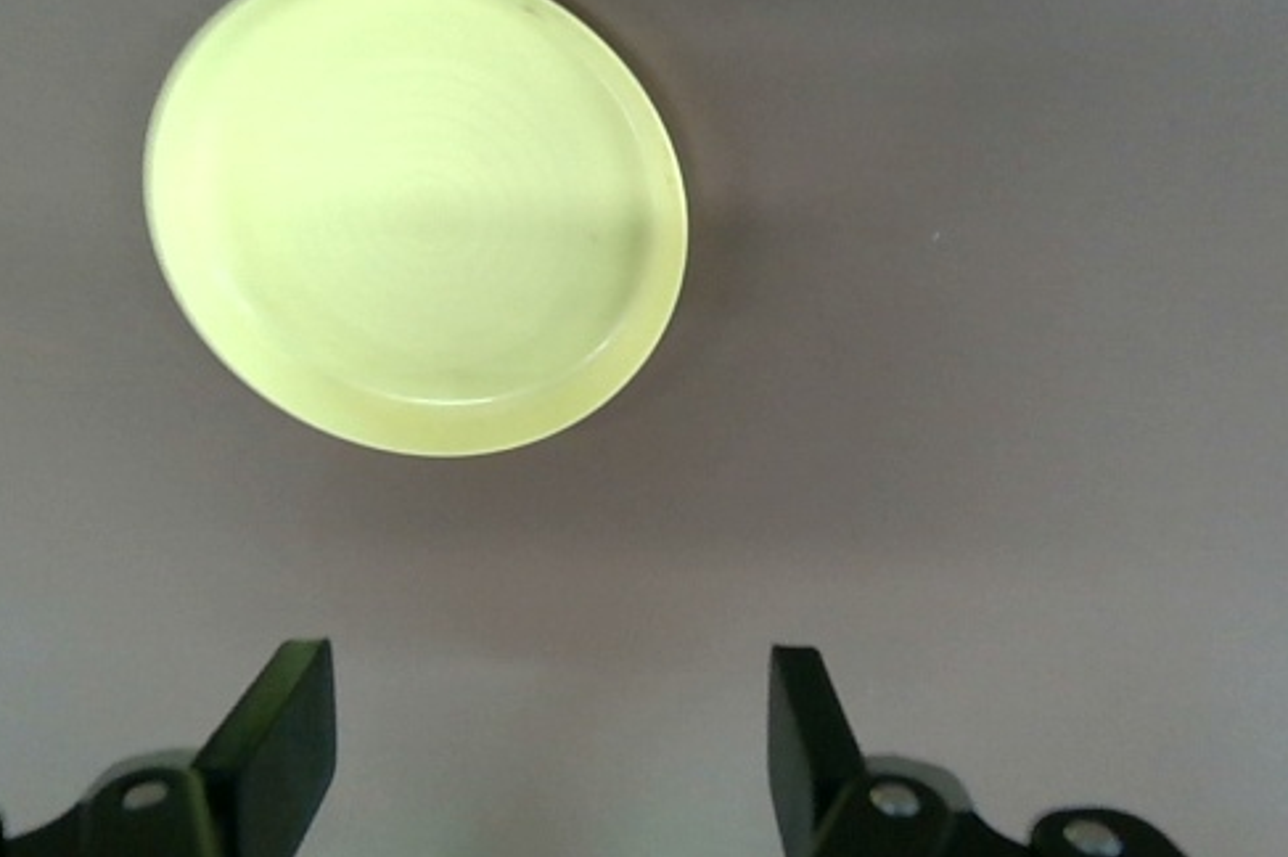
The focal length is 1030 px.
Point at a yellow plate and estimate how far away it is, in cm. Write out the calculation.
Position in the image: (416, 186)
Edges: (146, 203), (683, 203)
Size in the image = 683 − 146 = 537 px
Real size ≈ 18.8 cm
Distance from the camera = focal length × real size / size in the image = 1030 × 18.8 / 537 = 36.1 cm
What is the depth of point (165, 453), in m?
0.42
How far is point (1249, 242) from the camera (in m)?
0.36
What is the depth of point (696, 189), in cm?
36.3
